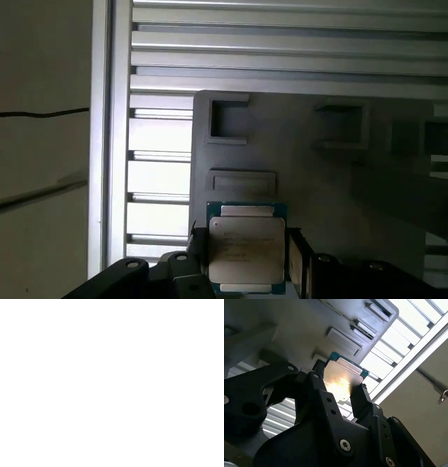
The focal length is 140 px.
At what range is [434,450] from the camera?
72.35 inches

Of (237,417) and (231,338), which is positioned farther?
(231,338)

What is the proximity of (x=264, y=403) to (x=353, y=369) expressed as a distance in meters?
0.09

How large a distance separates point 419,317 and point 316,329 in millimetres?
160

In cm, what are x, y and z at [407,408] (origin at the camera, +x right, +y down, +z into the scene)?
(73.6, 26.8, 141.6)

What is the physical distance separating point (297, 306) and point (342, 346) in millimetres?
86

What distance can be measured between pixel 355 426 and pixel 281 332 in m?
0.19

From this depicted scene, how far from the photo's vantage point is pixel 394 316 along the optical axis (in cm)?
19.8

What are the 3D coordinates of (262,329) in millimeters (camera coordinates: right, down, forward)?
(-93, -67, 173)

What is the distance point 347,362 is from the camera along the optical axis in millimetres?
134

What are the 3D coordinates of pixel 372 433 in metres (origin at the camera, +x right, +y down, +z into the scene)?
(0.023, 0.032, 0.088)

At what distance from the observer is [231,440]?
0.06 m

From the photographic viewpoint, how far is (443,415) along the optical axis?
1.48 metres

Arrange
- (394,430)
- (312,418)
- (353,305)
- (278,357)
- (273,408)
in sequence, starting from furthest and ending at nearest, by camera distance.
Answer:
(273,408) > (278,357) > (353,305) > (394,430) > (312,418)

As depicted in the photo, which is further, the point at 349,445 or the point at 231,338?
the point at 231,338

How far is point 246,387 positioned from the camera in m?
0.07

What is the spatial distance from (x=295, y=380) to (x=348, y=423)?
0.05 metres

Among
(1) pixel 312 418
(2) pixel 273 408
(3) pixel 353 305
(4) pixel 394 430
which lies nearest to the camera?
(1) pixel 312 418

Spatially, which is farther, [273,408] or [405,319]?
[273,408]

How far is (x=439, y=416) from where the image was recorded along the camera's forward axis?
1481mm

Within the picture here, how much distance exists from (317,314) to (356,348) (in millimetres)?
77

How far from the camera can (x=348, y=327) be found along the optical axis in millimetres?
211

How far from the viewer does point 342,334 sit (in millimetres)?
211
